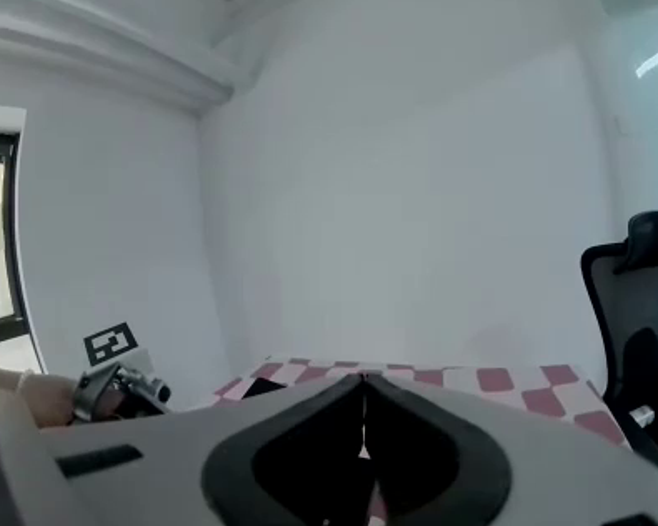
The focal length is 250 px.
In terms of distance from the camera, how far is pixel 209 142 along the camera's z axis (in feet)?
4.818

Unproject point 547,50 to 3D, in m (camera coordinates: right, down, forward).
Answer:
(0.910, -0.917, 0.621)

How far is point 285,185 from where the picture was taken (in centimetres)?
127.1

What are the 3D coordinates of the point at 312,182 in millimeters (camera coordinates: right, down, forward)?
(-87, -395, 1203)

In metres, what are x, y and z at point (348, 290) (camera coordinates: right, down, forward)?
(0.096, 0.135, 1.219)

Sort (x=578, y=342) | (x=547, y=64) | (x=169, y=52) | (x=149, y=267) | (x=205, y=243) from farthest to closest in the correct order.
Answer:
(x=205, y=243), (x=149, y=267), (x=169, y=52), (x=578, y=342), (x=547, y=64)

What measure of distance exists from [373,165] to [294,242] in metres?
0.557

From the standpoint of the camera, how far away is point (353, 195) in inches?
44.28

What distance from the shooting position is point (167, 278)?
1353 mm

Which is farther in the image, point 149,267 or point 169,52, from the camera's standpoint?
point 149,267

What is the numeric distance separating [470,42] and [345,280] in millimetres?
1263

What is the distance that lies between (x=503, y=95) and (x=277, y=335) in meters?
1.674

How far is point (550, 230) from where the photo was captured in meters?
0.788

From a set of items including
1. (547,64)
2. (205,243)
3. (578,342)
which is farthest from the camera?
(205,243)

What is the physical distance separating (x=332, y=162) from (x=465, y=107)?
650mm

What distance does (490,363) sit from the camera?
984 millimetres

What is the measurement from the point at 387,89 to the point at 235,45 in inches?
44.67

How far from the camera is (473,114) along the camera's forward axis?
2.743ft

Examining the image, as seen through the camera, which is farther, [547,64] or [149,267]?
[149,267]

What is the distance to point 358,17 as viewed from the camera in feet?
3.099

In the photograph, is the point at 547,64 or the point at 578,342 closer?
the point at 547,64

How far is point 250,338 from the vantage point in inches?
61.97

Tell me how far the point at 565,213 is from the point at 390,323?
919mm
